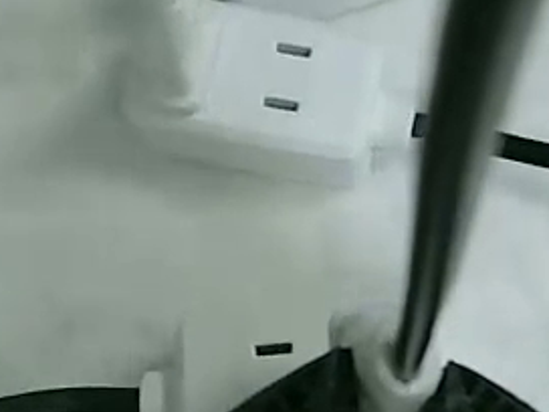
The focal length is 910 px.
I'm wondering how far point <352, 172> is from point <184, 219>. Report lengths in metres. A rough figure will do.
about 0.04 m

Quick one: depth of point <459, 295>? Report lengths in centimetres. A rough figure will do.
about 18 cm

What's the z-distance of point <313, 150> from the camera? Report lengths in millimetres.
about 190 mm

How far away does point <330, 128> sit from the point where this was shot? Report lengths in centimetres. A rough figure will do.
about 19 cm

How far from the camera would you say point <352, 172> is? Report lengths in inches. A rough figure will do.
about 8 in

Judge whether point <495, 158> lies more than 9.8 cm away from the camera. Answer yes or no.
yes

